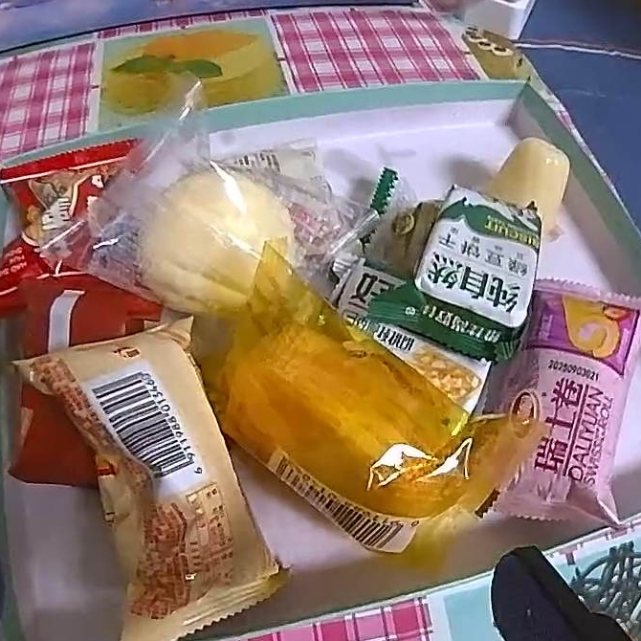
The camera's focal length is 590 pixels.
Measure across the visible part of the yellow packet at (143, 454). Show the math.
Real size ≈ 9.0 cm
Edge pixels: (102, 341), (206, 625)
Size in pixels = √((206 − 102)² + (625 − 341)²) = 302 px
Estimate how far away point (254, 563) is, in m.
0.175
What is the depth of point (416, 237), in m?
0.231
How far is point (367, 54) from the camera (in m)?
0.332
